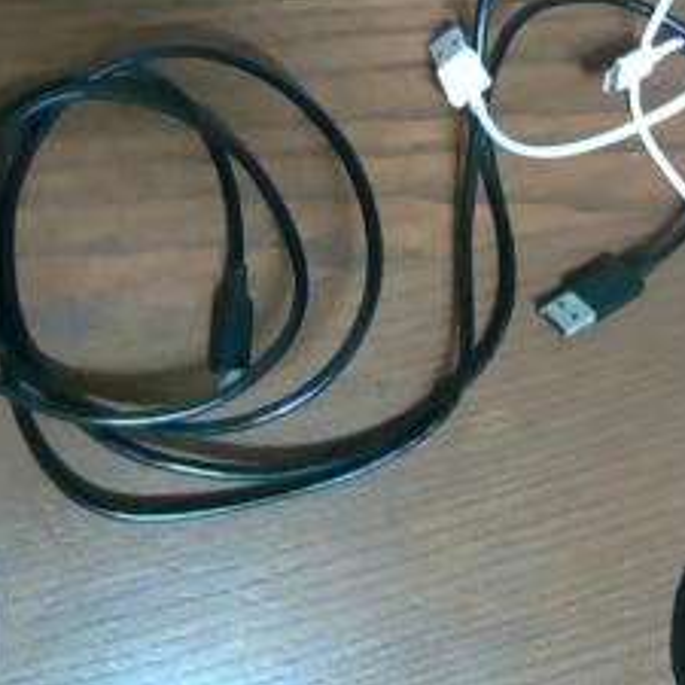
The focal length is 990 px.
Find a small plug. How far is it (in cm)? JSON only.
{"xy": [598, 290], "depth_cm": 31.9}
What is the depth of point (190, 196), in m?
0.295
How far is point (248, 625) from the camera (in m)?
0.280
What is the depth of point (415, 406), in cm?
30.4
